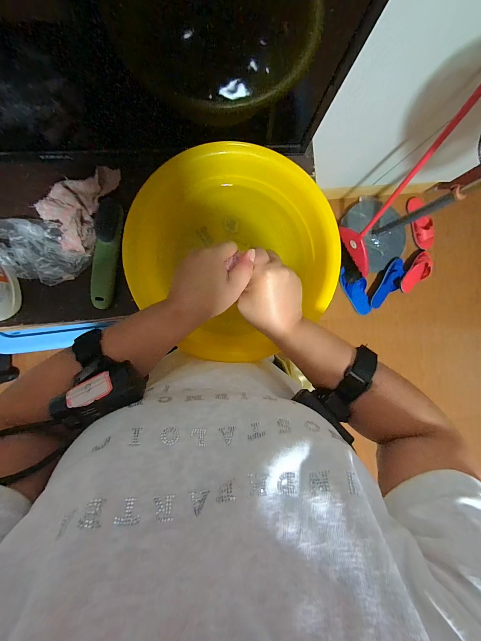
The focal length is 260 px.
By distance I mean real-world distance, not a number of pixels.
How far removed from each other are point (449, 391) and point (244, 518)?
166.2cm

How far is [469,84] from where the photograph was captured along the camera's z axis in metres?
0.639

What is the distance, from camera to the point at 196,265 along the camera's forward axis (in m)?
0.260

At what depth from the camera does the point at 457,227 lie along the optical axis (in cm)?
132.5

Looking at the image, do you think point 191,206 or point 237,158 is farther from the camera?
point 191,206

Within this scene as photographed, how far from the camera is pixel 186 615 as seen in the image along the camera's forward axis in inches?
4.89

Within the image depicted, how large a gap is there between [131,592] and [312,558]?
9.8 cm

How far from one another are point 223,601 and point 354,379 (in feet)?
0.680

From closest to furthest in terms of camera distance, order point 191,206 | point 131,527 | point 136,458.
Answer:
point 131,527 < point 136,458 < point 191,206

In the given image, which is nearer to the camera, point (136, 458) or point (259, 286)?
point (136, 458)

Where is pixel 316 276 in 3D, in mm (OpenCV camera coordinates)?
(110, -64, 376)

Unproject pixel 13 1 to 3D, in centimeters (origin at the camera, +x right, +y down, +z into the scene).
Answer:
(-29.5, -41.5, 33.5)

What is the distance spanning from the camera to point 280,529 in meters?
0.157

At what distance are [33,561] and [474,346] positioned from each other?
1800 millimetres

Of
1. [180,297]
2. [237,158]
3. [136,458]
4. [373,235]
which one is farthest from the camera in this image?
[373,235]

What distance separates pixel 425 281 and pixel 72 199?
58.20 inches

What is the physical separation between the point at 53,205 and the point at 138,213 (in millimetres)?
153

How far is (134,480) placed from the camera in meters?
0.160

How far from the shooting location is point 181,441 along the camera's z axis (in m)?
0.185

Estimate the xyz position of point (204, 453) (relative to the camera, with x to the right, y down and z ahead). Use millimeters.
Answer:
(-26, 95, 184)

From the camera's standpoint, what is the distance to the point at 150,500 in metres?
0.158

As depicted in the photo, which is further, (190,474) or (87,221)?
(87,221)

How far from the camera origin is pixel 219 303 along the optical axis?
10.36 inches
